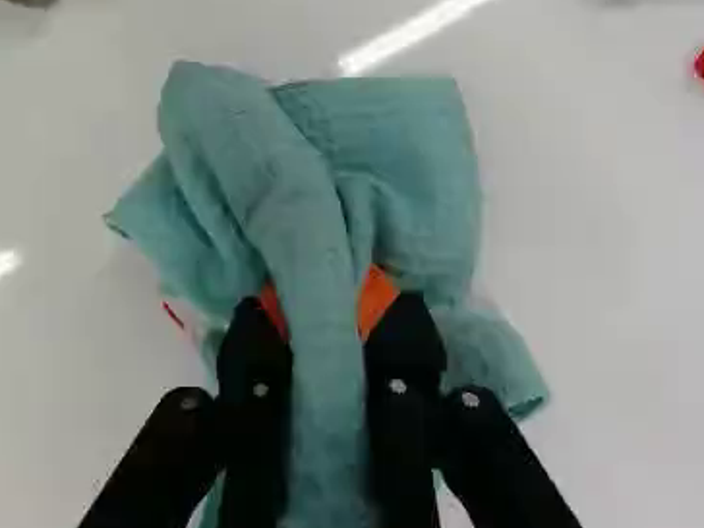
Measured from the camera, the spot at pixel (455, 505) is 215 mm away.
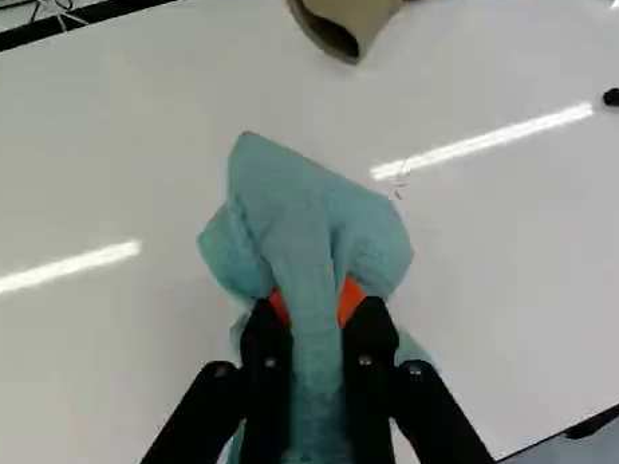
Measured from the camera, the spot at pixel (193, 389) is 117 mm away.
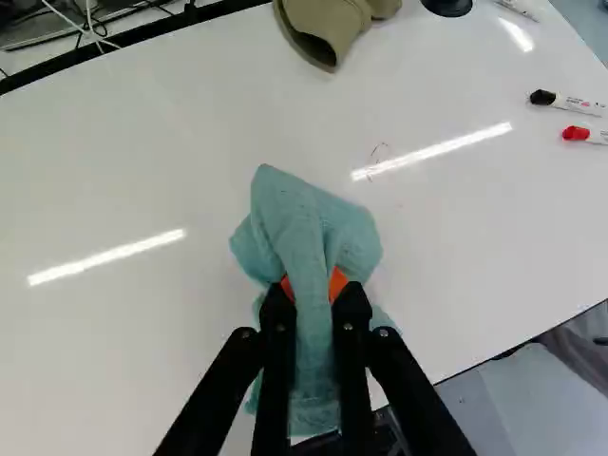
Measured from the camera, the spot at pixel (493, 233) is 277 mm away.
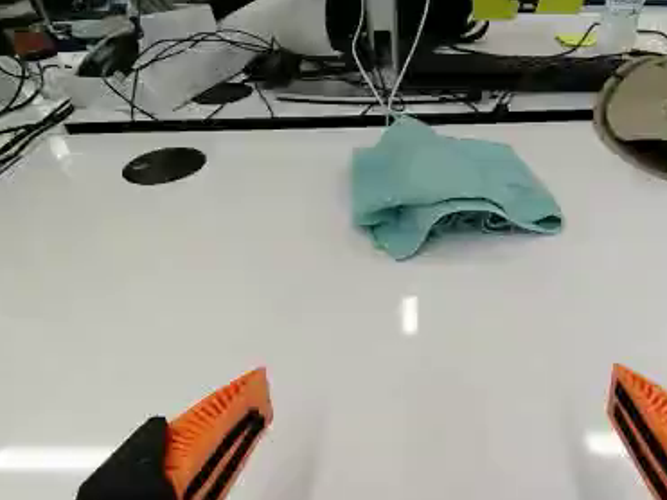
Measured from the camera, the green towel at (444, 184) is 377 mm away.
